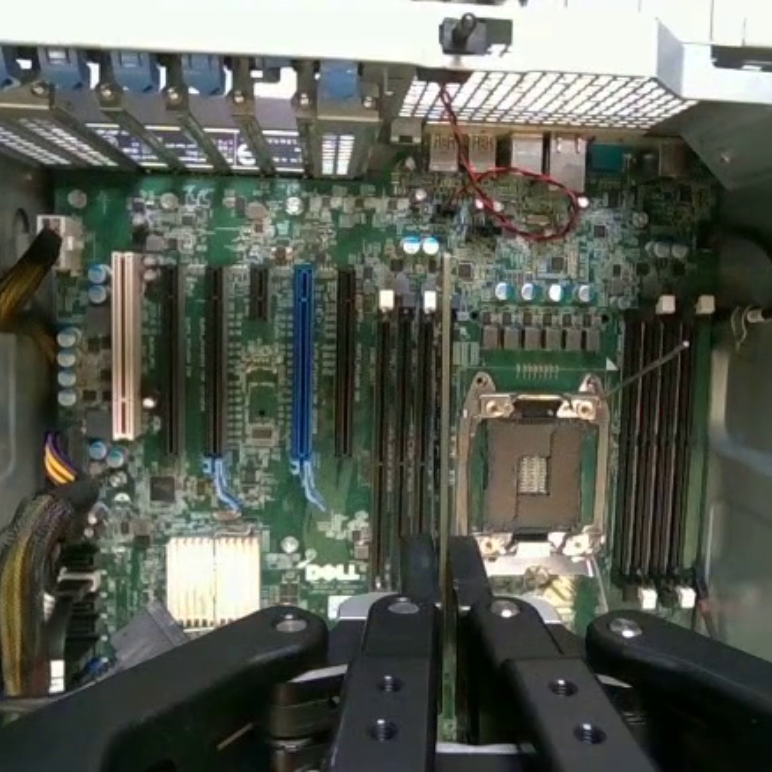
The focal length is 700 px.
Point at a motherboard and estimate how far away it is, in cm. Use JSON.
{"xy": [314, 374], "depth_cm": 33.7}
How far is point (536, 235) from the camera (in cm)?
33.7
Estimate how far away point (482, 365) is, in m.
0.344
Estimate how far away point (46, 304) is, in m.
0.321
